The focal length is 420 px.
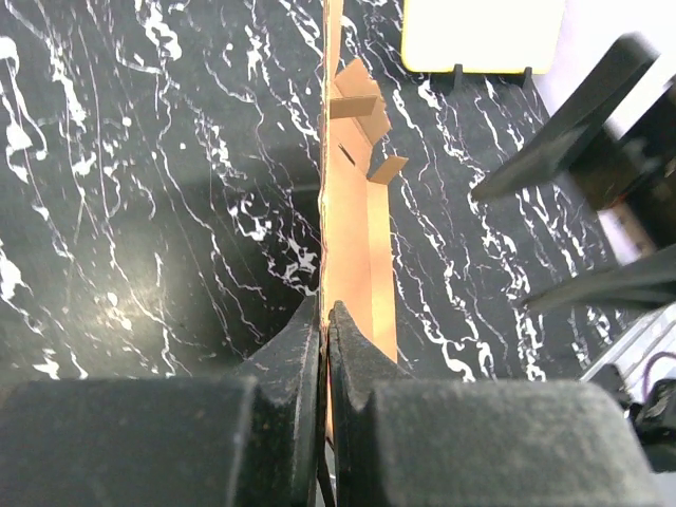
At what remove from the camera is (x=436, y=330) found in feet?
1.477

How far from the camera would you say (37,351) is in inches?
11.40

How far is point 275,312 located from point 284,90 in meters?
0.233

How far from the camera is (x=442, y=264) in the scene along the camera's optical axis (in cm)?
47.5

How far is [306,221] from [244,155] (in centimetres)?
8.6

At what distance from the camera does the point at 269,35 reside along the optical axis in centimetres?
44.3

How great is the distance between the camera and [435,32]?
48.6 centimetres

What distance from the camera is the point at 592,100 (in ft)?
0.767

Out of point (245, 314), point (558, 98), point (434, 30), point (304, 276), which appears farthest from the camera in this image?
point (558, 98)

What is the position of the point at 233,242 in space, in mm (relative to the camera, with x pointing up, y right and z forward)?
(12, -86, 372)

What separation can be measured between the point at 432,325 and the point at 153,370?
0.918ft

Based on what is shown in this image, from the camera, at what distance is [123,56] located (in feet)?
1.202

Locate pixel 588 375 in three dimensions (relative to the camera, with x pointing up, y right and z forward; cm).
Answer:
(-15.9, 34.4, 54.5)

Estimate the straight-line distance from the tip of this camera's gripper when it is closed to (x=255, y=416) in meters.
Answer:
0.108

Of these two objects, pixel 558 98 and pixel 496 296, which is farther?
pixel 558 98

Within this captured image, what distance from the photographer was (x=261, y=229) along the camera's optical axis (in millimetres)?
386

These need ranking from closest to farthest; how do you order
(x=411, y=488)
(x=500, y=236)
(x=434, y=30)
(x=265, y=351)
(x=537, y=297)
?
(x=411, y=488) < (x=265, y=351) < (x=537, y=297) < (x=434, y=30) < (x=500, y=236)

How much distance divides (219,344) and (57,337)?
117mm

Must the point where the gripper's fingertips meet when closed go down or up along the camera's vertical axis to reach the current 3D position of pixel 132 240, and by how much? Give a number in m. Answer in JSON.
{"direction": "up", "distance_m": 0.032}

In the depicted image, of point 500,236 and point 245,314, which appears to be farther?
point 500,236

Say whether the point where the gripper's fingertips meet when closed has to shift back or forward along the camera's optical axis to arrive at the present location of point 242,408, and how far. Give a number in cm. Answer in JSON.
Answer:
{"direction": "back", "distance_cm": 11.3}

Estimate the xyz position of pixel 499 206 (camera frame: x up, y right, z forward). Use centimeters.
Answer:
(6.6, 22.2, 54.3)

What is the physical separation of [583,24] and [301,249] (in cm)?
56.7

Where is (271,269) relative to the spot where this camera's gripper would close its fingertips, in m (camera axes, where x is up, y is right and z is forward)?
(0.006, -0.052, 0.233)

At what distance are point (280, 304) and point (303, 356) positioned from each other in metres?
0.291

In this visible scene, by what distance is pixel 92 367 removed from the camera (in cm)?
30.2

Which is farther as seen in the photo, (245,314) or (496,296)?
(496,296)
